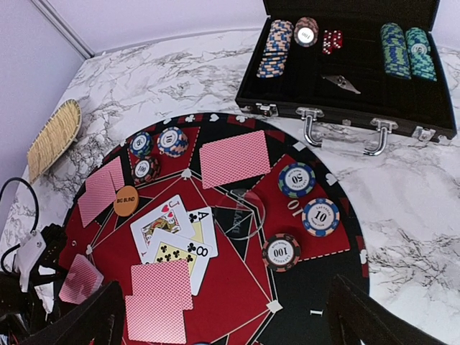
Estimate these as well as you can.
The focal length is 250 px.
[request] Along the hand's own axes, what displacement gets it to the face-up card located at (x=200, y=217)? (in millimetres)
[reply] 30 mm to the left, then 98 mm down, then 188 mm forward
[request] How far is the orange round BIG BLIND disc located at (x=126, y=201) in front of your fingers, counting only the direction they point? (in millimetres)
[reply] 234 mm
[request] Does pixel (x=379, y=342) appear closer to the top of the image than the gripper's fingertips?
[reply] no
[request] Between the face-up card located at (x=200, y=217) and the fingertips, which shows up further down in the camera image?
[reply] the fingertips
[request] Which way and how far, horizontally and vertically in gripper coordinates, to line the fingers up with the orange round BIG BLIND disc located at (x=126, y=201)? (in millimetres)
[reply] 145 mm to the left, then 107 mm down
